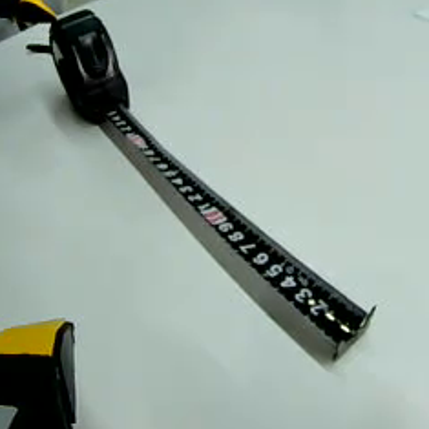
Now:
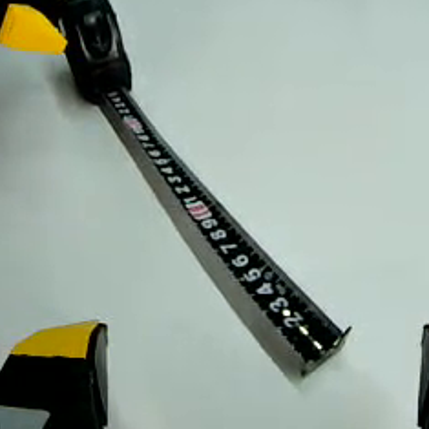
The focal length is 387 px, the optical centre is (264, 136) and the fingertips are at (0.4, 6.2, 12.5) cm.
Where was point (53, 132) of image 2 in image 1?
[55, 152]
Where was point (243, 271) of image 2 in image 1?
[265, 267]
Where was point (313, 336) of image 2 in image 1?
[339, 320]
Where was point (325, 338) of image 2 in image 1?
[351, 320]
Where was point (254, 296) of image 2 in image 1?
[279, 290]
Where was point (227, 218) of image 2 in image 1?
[242, 220]
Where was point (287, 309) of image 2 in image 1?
[312, 298]
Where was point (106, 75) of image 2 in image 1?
[104, 95]
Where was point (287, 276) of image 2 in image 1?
[308, 268]
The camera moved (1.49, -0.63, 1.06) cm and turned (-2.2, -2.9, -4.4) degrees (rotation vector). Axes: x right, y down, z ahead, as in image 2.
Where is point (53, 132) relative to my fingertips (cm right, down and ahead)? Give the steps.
In image 1: (55, 152)
Lens distortion: significant, but it mostly cancels in the depth
Without the rotation = (55, 152) rotated by (2.2, 2.9, 4.4) degrees = (80, 122)
Shift in x = 80 - 53 = 27 px
Pixels from centre = 80 - 264 = -184 px
Depth = (focal length · move right - pixels from centre · move ahead) / shift = (387 · 1.49 - (-184) · 1.06) / 27 = (576.63 - (-195.04)) / 27 = 771.67 / 27 = 28.6 cm
Right of the camera ≈ -17.4 cm
Down from the camera ≈ -0.4 cm
From the fingertips = (right, down, depth) - fingertips = (-17.4, -0.4, 28.6) - (0.4, 6.2, 12.5) = (-17.8, -6.6, 16.1) cm
Would closing now pinch that exact spot? no
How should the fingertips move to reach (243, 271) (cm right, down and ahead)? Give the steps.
In image 1: (265, 267)
Lens distortion: small
Without the rotation = (265, 267) rotated by (2.2, 2.9, 4.4) degrees = (275, 251)
Shift in x = 275 - 243 = 32 px
Pixels from centre = 275 - 264 = 11 px
Depth = (focal length · move right - pixels from centre · move ahead) / shift = (387 · 1.49 - 11 · 1.06) / 32 = (576.63 - 11.66) / 32 = 564.97 / 32 = 17.7 cm
Right of the camera ≈ -1.0 cm
Down from the camera ≈ 6.4 cm
From the fingertips = (right, down, depth) - fingertips = (-1.0, 6.4, 17.7) - (0.4, 6.2, 12.5) = (-1.4, 0.2, 5.2) cm
Would closing now pinch that exact spot? no
